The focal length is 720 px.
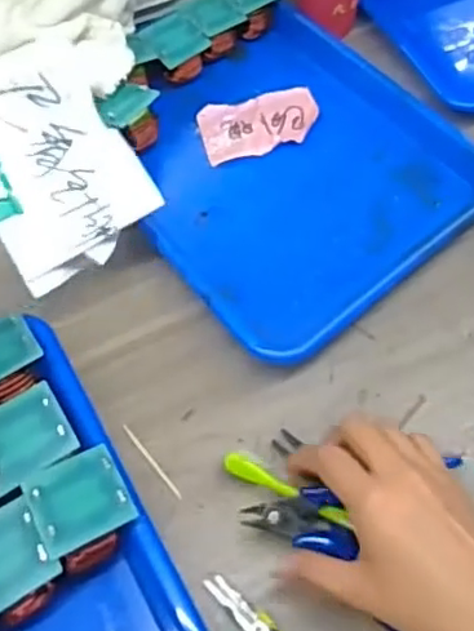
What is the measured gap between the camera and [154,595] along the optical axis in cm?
42.1

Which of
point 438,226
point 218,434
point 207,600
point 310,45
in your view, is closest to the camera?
point 207,600

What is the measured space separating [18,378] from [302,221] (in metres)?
0.234

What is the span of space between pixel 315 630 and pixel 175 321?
0.205 m

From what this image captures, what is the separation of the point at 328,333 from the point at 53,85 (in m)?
0.239

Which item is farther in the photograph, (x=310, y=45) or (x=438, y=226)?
(x=310, y=45)

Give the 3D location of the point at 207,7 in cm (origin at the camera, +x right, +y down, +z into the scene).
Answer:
(-2.8, -27.5, 60.9)

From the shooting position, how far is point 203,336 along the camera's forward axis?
51.4 cm

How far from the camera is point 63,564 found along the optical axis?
0.411 m

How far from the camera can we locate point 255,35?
0.642 m

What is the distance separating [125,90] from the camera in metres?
0.553

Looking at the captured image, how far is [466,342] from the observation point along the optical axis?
0.502 metres

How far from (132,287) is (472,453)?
0.255m

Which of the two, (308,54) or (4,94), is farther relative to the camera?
(308,54)

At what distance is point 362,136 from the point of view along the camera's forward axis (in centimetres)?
57.8

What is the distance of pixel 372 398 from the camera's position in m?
0.487

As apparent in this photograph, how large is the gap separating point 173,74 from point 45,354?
0.278m

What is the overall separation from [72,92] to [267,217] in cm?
18.0

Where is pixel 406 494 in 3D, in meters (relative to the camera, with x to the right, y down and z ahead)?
(0.083, 0.084, 0.368)

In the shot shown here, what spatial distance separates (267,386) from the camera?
1.619ft

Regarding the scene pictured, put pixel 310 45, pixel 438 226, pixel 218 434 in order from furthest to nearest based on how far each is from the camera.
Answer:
pixel 310 45, pixel 438 226, pixel 218 434

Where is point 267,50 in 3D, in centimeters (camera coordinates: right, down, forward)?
(2.8, -24.4, 63.3)
